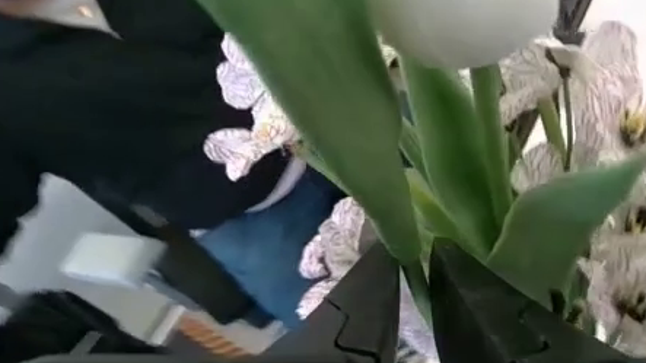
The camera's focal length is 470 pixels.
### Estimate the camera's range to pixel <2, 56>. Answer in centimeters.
about 62.6 cm

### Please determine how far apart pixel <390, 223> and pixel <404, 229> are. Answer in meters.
about 0.004 m

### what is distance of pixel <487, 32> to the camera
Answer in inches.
about 3.4 in

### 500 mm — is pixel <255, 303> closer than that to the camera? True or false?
false

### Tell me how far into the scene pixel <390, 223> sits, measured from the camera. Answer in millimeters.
about 101 mm

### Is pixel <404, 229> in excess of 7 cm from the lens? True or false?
true

